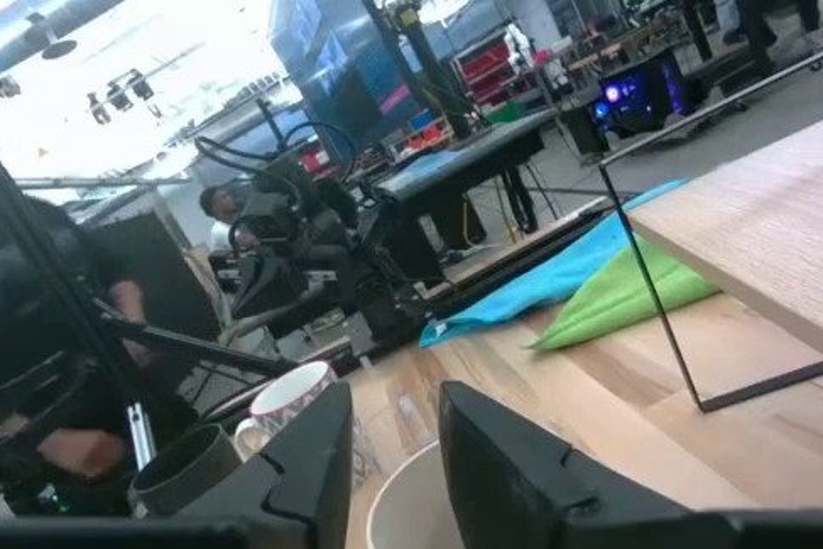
1. Should an alarm that triggers when the black cup is left of the gripper in the camera view stay silent?
no
2. Suppose someone nudged the white patterned mug closer to the gripper. In the camera's view, would it shift right or left?
right
